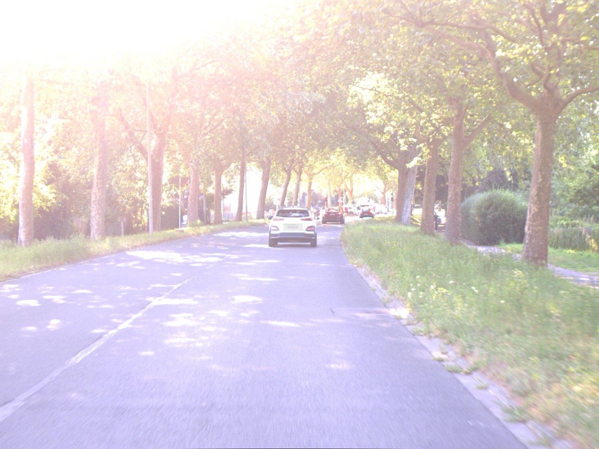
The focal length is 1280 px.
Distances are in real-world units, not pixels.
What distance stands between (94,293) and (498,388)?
1282 cm

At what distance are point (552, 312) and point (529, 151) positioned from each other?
33.9m

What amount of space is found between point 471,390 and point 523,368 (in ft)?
2.33

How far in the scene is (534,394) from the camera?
9908 mm

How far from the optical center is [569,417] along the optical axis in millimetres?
8830

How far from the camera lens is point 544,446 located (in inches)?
328

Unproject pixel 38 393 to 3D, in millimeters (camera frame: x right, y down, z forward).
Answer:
(-2190, 1406, 10754)

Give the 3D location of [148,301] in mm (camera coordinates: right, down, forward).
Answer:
(-2471, 1240, 20920)

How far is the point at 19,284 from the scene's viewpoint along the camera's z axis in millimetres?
24774

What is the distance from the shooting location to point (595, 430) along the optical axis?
7210mm

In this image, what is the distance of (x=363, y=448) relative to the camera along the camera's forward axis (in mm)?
8286

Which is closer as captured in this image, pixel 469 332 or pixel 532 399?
pixel 532 399

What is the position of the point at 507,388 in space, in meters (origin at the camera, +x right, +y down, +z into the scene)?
(1.74, 1.37, 10.76)

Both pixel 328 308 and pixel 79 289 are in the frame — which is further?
pixel 79 289

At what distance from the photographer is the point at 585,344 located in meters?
13.3

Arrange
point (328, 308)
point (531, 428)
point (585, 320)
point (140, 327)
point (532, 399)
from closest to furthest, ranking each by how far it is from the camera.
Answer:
point (531, 428), point (532, 399), point (585, 320), point (140, 327), point (328, 308)

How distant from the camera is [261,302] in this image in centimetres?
2084

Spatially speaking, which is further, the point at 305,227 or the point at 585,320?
the point at 305,227

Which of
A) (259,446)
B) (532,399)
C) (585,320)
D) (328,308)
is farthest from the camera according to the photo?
(328,308)

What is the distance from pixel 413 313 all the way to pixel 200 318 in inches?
124

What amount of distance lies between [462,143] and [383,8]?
26.7 metres

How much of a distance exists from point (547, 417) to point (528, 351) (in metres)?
2.43

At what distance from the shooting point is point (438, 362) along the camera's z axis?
12.9m
